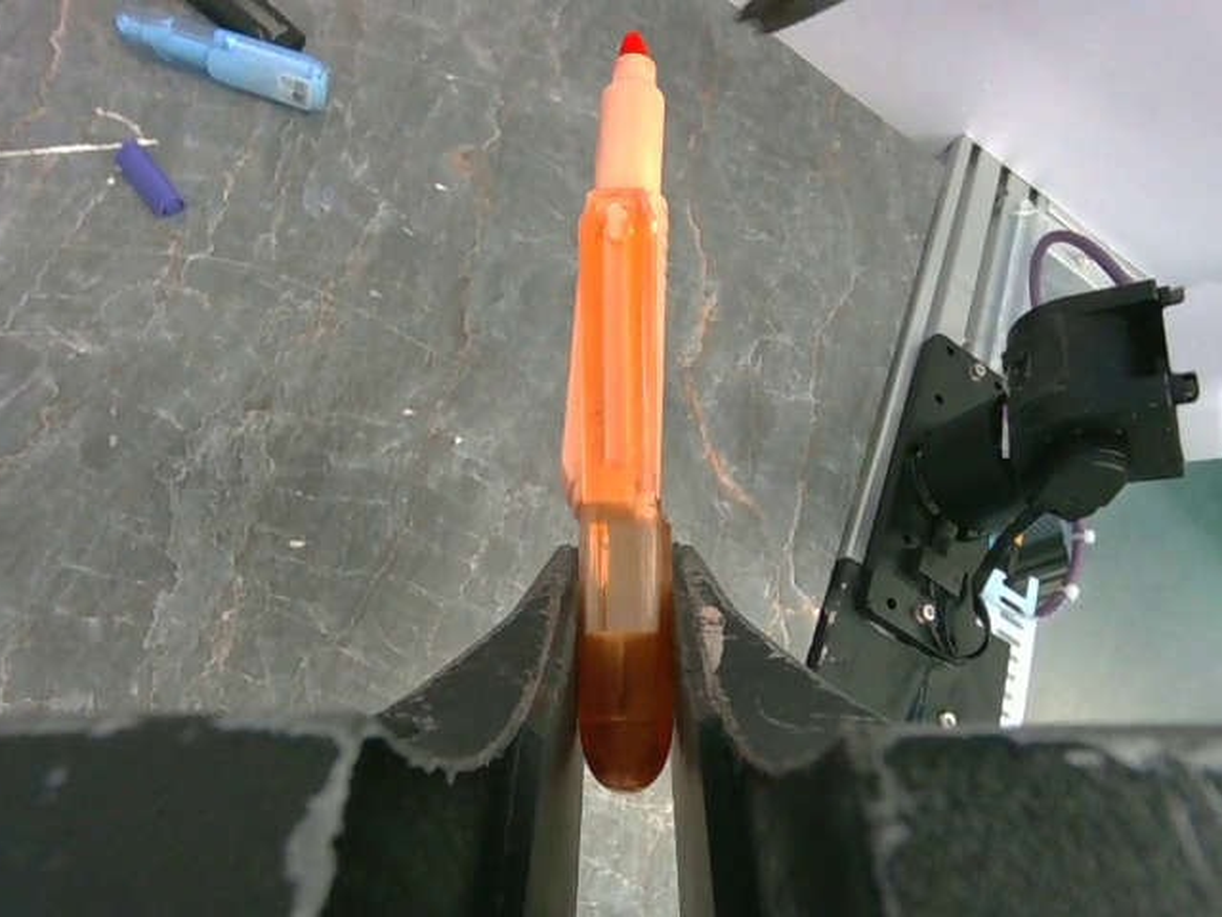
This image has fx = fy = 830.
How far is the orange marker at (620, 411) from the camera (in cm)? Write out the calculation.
Physical span ≈ 1.3 cm
Edge pixels: (567, 412), (660, 411)
Span in the image = √((660 - 567)² + (412 - 411)²) = 93 px
Distance from the camera = focal length · physical span / span in the image = 830 · 1.3 / 93 = 11.6 cm
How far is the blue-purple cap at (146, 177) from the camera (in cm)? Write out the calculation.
Physical span ≈ 3.4 cm
Edge pixels: (122, 146), (175, 214)
Span in the image = √((175 - 122)² + (214 - 146)²) = 86 px
Distance from the camera = focal length · physical span / span in the image = 830 · 3.4 / 86 = 32.8 cm
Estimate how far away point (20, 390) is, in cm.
29.4
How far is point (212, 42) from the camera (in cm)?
35.5
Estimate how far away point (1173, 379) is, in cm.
33.1
